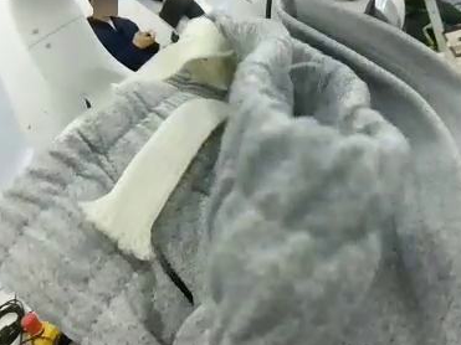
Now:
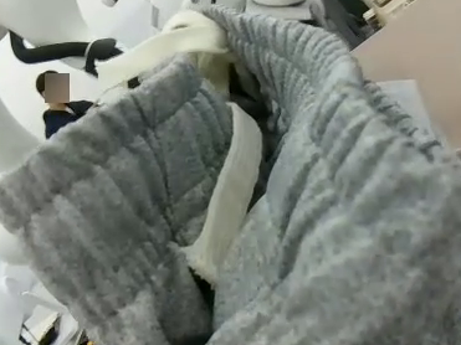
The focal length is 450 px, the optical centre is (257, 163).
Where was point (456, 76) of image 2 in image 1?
out of view
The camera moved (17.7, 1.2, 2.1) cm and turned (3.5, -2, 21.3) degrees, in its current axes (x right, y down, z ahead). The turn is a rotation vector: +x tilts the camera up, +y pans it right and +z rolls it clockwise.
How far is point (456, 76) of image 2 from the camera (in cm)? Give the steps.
In image 1: out of view, so can't triangulate
Depth by eye ≈ 43.6 cm
